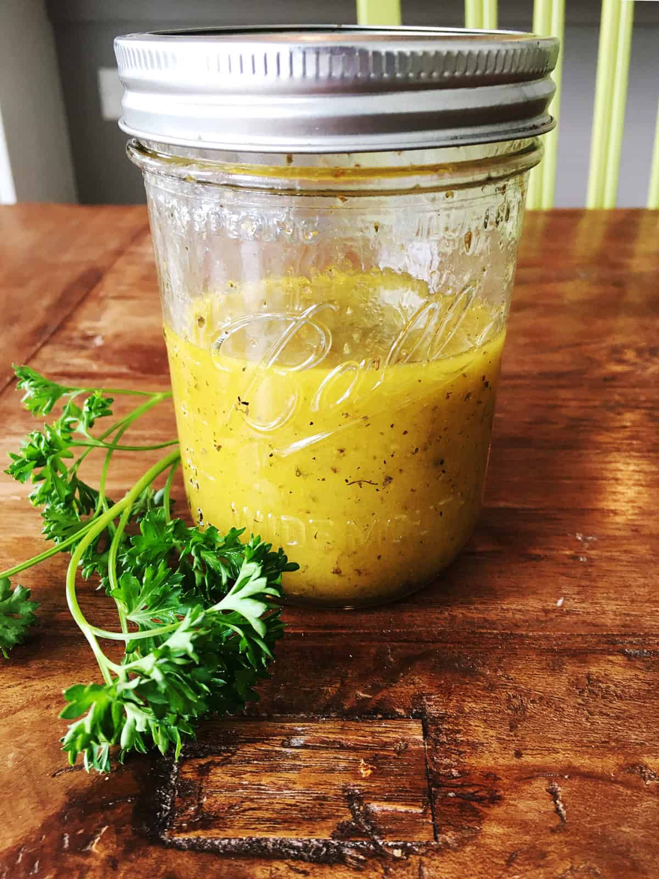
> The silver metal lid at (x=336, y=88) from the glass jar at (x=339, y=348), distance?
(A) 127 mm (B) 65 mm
(B)
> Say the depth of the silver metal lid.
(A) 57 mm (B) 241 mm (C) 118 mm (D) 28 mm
(B)
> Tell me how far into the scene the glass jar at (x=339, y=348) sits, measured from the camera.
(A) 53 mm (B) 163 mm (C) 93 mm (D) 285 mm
(D)
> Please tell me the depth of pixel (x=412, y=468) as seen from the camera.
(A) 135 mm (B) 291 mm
(B)
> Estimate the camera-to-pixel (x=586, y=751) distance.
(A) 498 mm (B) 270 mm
(B)
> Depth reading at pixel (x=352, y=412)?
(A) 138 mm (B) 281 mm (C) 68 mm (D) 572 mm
(B)
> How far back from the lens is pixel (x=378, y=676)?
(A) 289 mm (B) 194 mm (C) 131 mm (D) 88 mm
(A)
